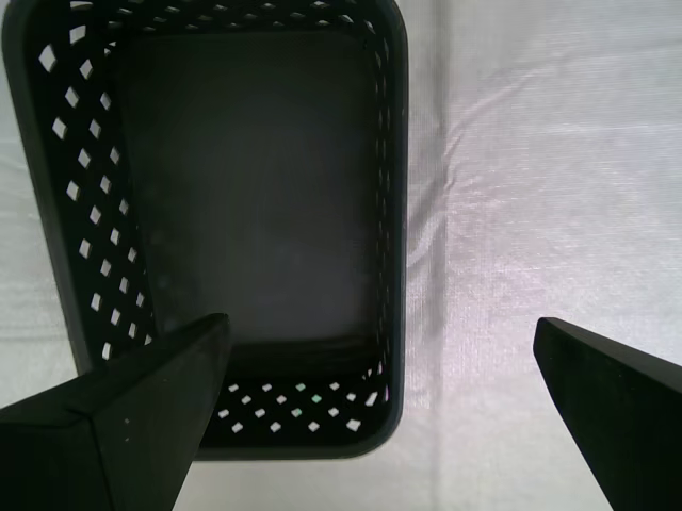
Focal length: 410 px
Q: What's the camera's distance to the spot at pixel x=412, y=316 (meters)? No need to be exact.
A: Its depth is about 0.23 meters.
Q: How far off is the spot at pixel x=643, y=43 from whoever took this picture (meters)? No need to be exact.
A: Around 0.19 meters.
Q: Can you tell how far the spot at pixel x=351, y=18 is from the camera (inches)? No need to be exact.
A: Close to 7 inches.
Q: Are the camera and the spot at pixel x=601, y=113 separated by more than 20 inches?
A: No
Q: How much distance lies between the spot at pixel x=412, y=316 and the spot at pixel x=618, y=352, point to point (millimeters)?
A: Somewhere around 147 millimeters.
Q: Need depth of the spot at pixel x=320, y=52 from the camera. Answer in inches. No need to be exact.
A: The spot at pixel x=320, y=52 sits about 7 inches away.
